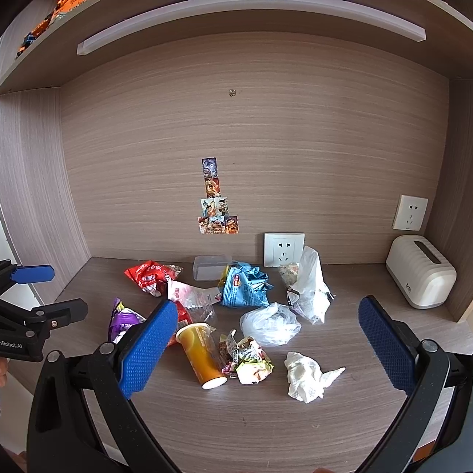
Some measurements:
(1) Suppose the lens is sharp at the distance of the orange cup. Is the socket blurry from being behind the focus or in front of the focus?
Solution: behind the focus
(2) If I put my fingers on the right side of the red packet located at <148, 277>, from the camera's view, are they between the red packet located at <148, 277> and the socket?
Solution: yes
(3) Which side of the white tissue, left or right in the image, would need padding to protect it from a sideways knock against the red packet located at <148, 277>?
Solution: left
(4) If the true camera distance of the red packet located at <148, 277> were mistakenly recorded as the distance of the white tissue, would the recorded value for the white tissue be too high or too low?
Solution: too high
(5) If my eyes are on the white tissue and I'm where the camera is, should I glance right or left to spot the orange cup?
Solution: left
